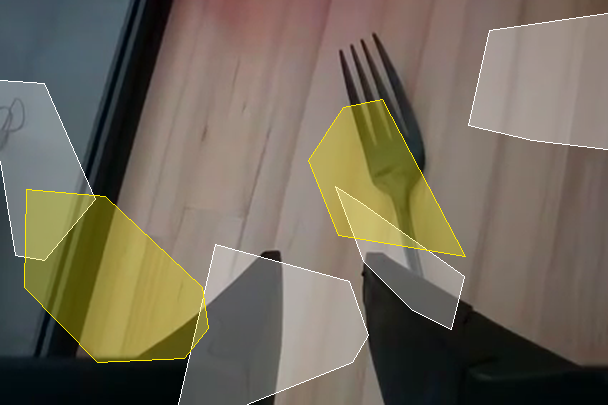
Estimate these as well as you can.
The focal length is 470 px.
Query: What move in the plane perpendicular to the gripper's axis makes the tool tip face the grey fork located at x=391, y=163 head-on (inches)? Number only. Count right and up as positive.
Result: 1.3, 0.1
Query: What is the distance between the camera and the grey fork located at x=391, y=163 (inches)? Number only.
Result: 7.7
